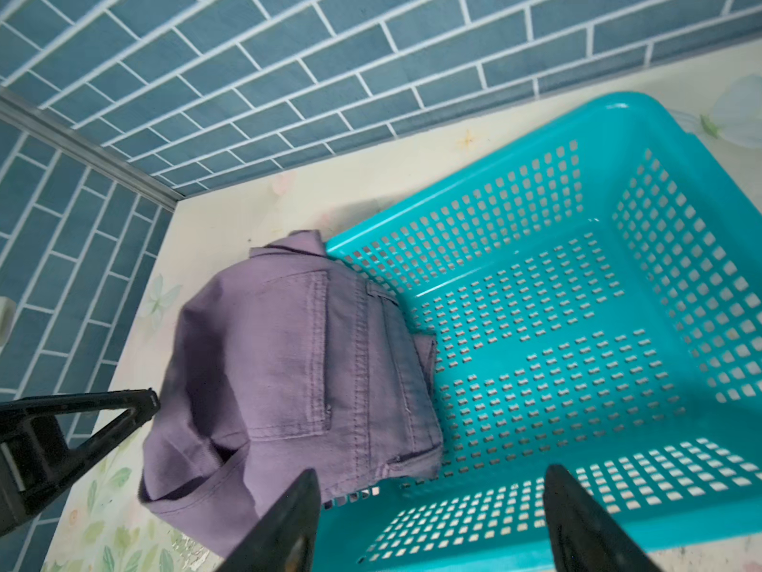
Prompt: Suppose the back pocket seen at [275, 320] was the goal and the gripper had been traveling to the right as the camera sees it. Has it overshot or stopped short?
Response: overshot

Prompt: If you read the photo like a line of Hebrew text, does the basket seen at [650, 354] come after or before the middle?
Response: before

